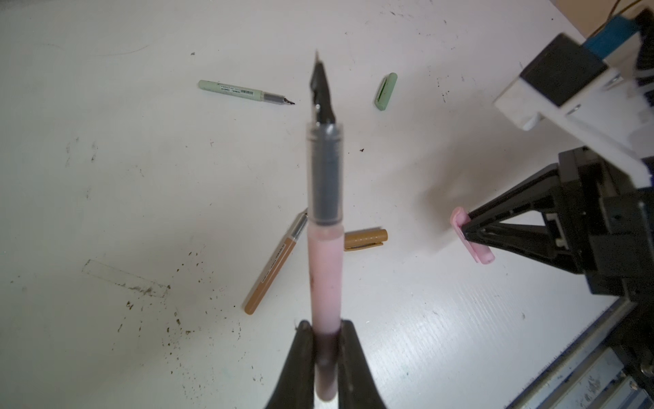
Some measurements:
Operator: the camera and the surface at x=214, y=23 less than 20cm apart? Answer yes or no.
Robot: no
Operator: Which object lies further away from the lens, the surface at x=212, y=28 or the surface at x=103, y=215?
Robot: the surface at x=212, y=28
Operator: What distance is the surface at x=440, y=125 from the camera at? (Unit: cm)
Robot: ~32cm
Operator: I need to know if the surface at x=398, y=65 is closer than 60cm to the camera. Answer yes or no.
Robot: yes
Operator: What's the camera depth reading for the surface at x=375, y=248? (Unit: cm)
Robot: ~26cm
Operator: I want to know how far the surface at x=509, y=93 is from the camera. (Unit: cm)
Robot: ~16cm
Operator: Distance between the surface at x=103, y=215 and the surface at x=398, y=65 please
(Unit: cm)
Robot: ~41cm
